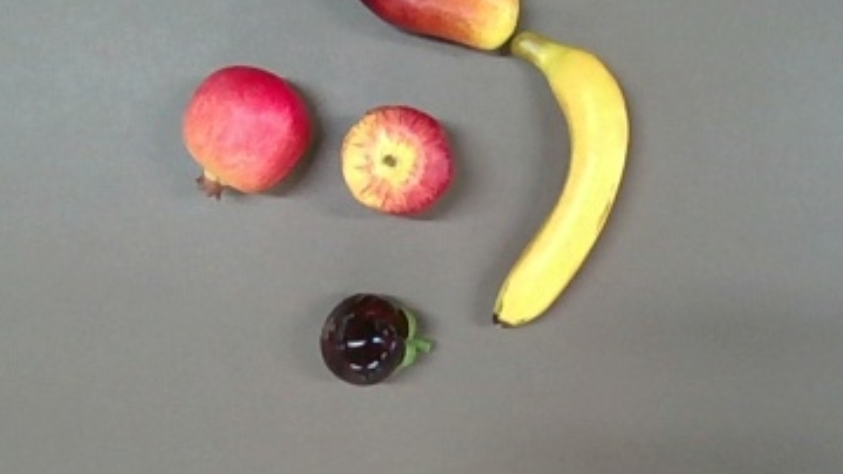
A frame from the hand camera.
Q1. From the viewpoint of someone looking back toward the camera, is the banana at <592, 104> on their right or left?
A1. left

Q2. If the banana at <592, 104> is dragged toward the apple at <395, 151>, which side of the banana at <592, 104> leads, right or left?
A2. left

